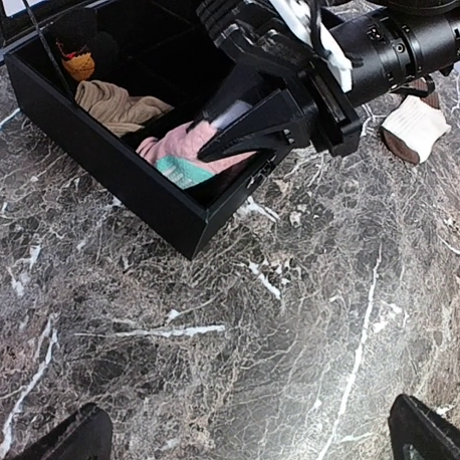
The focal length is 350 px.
Ignoring sideways offset, the box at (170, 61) is ahead of the fingertips along the approach axis by 28.2cm.
Measured in the wrist cam image, the box's vertical distance from the end effector's aim line is 12.5cm up.
Measured against the claw, the box lies left.
